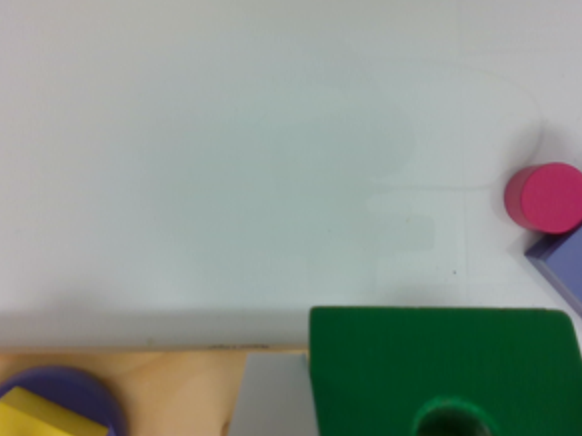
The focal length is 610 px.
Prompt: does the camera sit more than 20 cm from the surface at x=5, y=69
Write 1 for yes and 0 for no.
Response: 1

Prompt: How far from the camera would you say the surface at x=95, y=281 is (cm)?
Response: Approximately 33.0 cm.

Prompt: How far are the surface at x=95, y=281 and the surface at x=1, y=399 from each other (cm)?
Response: Approximately 7.4 cm.

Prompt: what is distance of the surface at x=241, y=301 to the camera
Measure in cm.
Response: Approximately 33.0 cm.

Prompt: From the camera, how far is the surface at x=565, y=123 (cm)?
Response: Approximately 32.2 cm.

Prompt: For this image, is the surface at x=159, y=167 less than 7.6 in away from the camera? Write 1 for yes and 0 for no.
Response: 0

